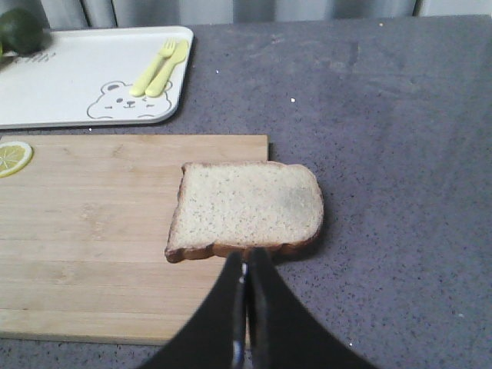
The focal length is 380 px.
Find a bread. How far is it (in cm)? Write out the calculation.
Position in the image: (243, 205)
Endpoints: (174, 213), (323, 210)
Size in pixels = √((323 − 174)² + (213 − 210)²) = 149 px
True size ≈ 13.6 cm
Depth = focal length × true size / size in pixels = 380 × 13.6 / 149 = 34.7 cm
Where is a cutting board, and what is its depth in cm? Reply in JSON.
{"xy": [88, 276], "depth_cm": 32.6}
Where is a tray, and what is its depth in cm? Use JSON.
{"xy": [74, 84], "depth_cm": 56.2}
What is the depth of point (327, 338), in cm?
6.8
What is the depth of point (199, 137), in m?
0.442
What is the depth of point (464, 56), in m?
0.566
